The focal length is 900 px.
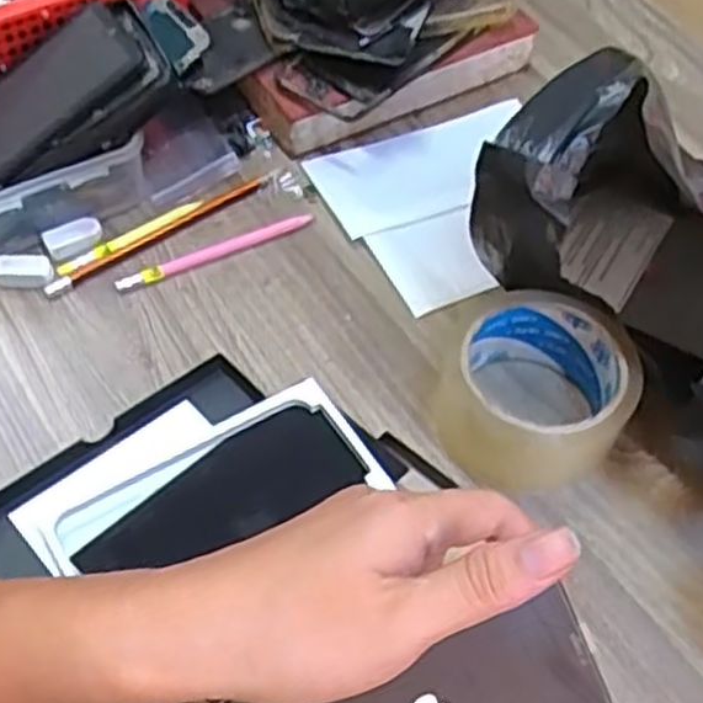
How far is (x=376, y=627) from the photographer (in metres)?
0.29

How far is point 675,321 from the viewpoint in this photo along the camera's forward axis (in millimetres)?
517

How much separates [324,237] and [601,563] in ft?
0.84

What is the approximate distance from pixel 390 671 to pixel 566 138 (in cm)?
24.7

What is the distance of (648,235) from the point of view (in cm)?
56.0

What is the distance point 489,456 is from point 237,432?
129 mm

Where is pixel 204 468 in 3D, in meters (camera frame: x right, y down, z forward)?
(-0.074, 0.059, 0.449)

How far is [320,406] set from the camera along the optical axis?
1.519 feet

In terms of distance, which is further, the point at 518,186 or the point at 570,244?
the point at 570,244

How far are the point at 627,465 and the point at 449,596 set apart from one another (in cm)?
21.8

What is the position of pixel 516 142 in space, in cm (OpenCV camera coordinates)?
(7.3, -9.1, 41.8)

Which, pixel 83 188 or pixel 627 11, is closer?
pixel 83 188

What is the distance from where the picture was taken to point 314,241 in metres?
0.56

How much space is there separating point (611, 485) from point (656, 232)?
17.1 centimetres

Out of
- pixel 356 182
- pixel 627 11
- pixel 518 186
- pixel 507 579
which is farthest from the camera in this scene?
pixel 627 11

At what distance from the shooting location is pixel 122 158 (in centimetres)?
53.9

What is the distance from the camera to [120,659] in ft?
0.97

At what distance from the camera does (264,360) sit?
51.7cm

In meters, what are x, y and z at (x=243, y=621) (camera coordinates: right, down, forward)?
(-0.036, 0.090, 0.293)

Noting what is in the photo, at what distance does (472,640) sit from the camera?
0.34 m

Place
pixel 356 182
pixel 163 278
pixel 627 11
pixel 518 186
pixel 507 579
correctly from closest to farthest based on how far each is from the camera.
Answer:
1. pixel 507 579
2. pixel 518 186
3. pixel 163 278
4. pixel 356 182
5. pixel 627 11

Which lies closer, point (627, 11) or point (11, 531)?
point (11, 531)

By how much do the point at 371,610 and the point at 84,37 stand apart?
0.41 meters
